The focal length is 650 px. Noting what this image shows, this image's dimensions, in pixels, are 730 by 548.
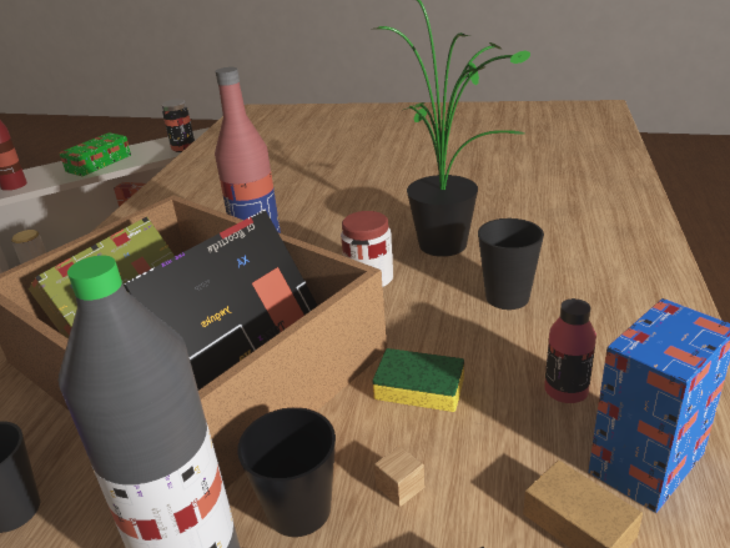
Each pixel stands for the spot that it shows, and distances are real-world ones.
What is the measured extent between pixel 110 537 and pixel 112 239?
38.3 centimetres

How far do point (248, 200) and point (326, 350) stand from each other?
31.8cm

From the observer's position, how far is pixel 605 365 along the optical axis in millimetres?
568

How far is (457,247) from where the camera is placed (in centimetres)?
100.3

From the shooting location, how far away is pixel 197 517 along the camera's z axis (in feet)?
1.669

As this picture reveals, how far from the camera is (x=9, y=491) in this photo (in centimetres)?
60.6

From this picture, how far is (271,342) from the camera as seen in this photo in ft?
2.154

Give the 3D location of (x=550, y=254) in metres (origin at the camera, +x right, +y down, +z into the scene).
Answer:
(0.281, -0.030, 0.992)

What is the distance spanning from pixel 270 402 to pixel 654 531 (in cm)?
37.6

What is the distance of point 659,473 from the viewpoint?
1.882 ft

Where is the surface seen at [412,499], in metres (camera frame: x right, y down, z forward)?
(0.045, 0.216, 0.628)

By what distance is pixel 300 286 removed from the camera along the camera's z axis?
811 mm

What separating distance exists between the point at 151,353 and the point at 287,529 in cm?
24.8

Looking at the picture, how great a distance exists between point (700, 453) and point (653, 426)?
12.4cm

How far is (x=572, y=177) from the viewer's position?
3.994ft

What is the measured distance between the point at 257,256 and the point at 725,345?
1.625ft

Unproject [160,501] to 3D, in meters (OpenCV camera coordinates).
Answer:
(-0.150, 0.167, 0.481)

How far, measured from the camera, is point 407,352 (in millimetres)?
771
